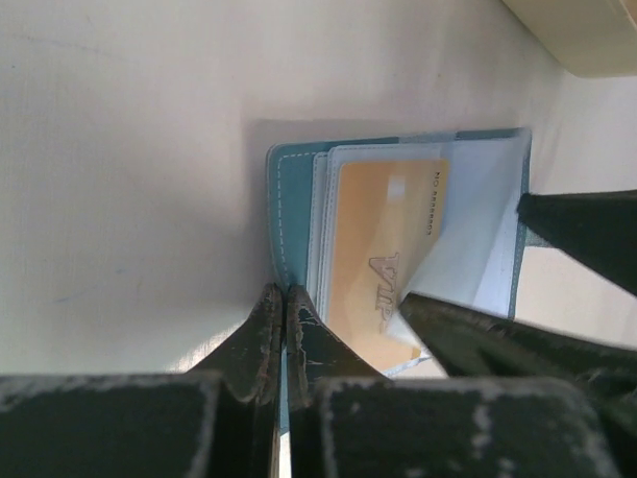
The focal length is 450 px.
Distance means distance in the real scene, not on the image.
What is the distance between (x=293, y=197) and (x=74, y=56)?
7.0 centimetres

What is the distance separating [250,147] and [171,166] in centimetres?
2.6

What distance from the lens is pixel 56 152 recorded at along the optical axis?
0.103 meters

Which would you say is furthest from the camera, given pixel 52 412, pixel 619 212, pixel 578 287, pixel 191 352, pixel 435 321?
pixel 578 287

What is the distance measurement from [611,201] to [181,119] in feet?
0.554

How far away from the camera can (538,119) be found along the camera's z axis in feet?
0.792

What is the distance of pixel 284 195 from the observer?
13.8 cm

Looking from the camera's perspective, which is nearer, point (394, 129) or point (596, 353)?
point (596, 353)

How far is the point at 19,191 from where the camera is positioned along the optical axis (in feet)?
0.328

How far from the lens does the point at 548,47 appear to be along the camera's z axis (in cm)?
21.7

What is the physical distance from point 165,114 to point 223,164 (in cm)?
2.2

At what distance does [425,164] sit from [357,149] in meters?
0.038

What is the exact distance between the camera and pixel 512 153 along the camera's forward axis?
0.226m

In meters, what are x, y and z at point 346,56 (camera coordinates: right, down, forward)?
(0.009, -0.062, 0.153)

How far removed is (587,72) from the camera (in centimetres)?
22.9

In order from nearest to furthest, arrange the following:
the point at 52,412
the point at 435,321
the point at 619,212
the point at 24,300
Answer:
the point at 52,412 → the point at 24,300 → the point at 435,321 → the point at 619,212

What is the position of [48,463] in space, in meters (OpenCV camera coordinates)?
(-0.019, 0.015, 0.029)

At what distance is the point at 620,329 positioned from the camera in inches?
15.72

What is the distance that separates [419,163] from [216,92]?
8.4 cm

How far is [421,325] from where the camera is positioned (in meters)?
0.168

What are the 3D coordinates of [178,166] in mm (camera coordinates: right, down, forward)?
(-39, -20, 123)

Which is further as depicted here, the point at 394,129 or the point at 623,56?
the point at 623,56

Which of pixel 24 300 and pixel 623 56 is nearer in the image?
pixel 24 300
